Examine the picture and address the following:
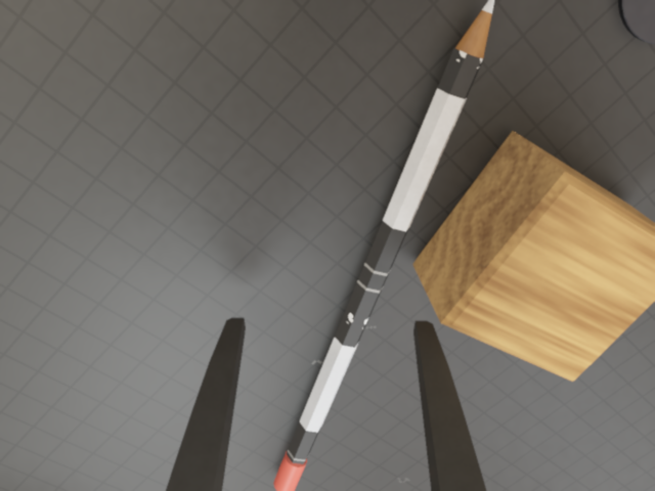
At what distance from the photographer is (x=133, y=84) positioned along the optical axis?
0.11 meters

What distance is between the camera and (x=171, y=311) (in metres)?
0.14

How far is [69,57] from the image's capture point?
0.352 feet

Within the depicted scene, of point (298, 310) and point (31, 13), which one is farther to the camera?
point (298, 310)

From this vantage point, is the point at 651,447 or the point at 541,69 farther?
the point at 651,447

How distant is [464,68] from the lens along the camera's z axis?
111 mm

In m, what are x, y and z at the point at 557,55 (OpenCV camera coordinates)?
(0.050, -0.041, 0.118)

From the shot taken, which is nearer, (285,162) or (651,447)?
(285,162)

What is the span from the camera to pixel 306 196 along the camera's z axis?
12.8 centimetres

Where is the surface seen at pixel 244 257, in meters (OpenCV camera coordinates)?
(-0.021, 0.003, 0.134)

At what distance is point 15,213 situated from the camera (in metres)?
0.12

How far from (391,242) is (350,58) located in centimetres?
4.3

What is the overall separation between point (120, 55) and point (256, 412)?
10.4 centimetres

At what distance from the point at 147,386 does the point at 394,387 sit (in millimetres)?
71

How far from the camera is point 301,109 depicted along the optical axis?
11.8cm

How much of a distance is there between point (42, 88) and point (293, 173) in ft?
0.18

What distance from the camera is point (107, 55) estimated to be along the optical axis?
4.25 inches
